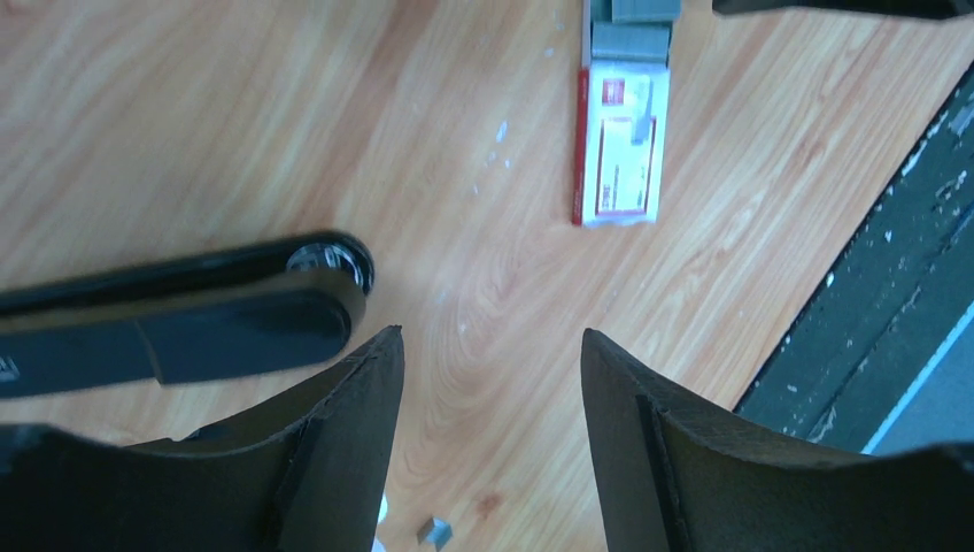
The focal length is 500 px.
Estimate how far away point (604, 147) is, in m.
0.21
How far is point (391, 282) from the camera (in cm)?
22.2
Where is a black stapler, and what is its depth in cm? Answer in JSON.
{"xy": [248, 311], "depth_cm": 15.2}
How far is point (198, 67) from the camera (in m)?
0.18
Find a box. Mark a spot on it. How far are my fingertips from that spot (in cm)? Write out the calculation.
Where the fingertips would meet: at (491, 338), depth ≈ 14.9 cm
Box: at (627, 25), depth ≈ 20.5 cm
Forward = object depth − fingertip depth = 20.5 − 14.9 = 5.6 cm
Right of the fingertips ≈ 5.6 cm
Down from the fingertips ≈ -12.3 cm
Straight-line distance = √(forward² + right² + down²) = √(5.6² + 5.6² + (-12.3)²) = 14.6 cm
